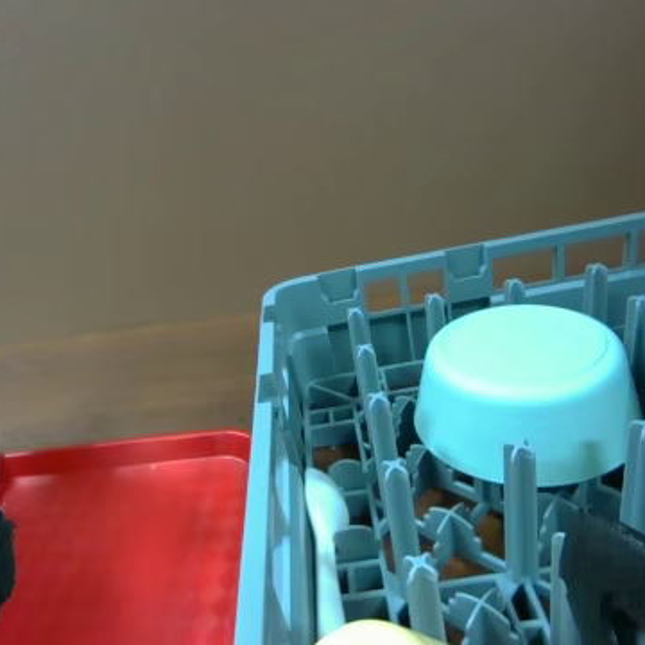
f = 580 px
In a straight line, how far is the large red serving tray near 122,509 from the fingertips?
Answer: 33.1 cm
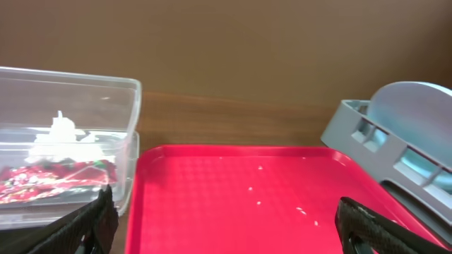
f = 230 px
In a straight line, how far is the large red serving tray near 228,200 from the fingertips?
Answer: 24.0 cm
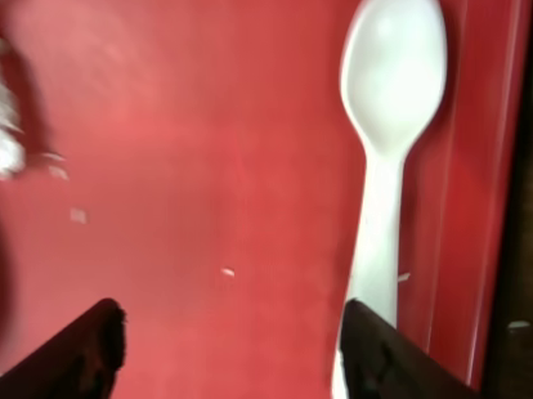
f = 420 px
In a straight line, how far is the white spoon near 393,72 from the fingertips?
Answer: 9.9 cm
